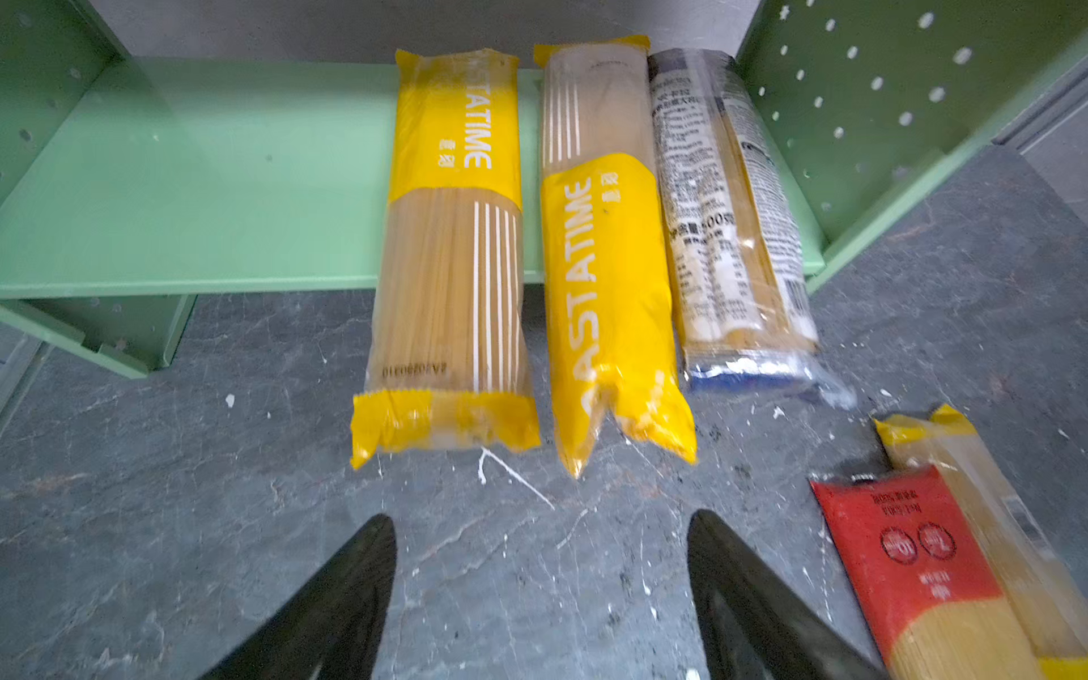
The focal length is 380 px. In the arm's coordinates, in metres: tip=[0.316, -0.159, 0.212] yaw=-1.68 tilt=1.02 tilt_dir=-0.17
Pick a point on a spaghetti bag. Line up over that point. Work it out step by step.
Spaghetti bag: at (447, 395)
Going straight down, the gripper lands at: (515, 563)
Error right in the picture ≈ -0.035 m
Error up in the picture ≈ 0.051 m
Picture right, in the arm's axes = (cos(yaw), sin(yaw)) = (cos(-1.68), sin(-1.68)) = (-0.109, -0.994)
Picture up, in the arm's axes = (-sin(yaw), cos(yaw)) = (0.994, -0.109)
Move = error right · picture right + error up · picture up = -0.035 · (-0.109, -0.994) + 0.051 · (0.994, -0.109) = (0.055, 0.029) m
Target = tip + move = (0.316, -0.159) + (0.055, 0.029) = (0.371, -0.130) m
Distance to move = √(0.055² + 0.029²) = 0.062 m
Lined up before the move (within 0.02 m)? 0.062 ≥ 0.02, so no
